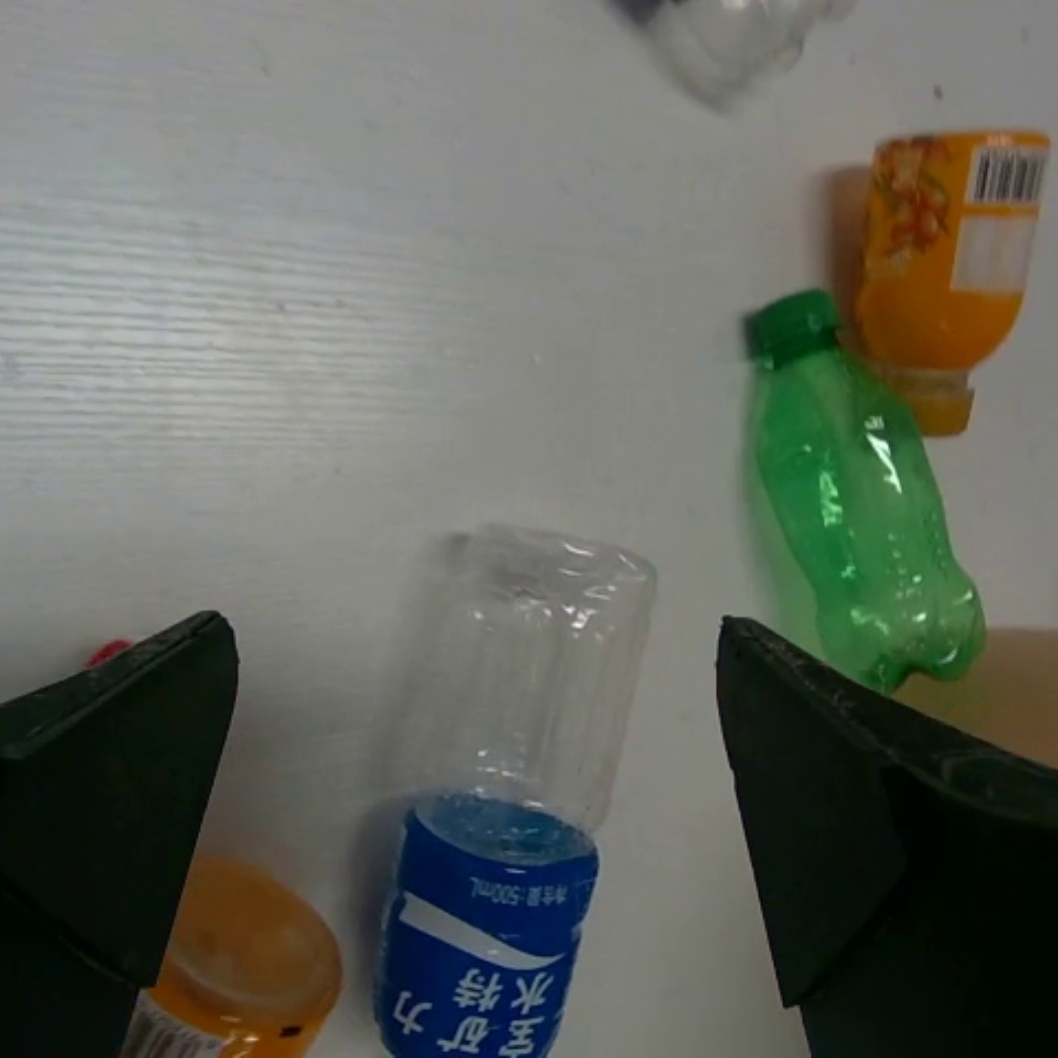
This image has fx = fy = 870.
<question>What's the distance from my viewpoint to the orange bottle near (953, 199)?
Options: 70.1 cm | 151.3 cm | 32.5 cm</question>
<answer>32.5 cm</answer>
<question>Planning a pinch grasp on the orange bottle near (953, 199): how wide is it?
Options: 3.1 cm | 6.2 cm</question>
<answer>6.2 cm</answer>
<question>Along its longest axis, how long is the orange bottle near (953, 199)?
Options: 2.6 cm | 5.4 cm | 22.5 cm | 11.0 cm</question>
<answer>11.0 cm</answer>
